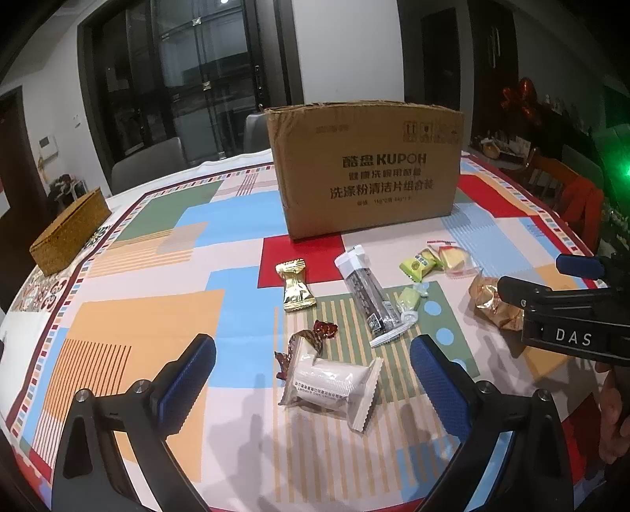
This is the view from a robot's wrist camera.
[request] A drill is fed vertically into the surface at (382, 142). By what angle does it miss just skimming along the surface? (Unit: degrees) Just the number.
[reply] 1
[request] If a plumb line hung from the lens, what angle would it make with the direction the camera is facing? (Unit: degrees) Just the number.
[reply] 51
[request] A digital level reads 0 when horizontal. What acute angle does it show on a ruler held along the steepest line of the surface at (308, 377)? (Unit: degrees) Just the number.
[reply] 21
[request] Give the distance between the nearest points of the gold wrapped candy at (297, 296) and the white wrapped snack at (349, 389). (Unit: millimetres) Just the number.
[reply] 36
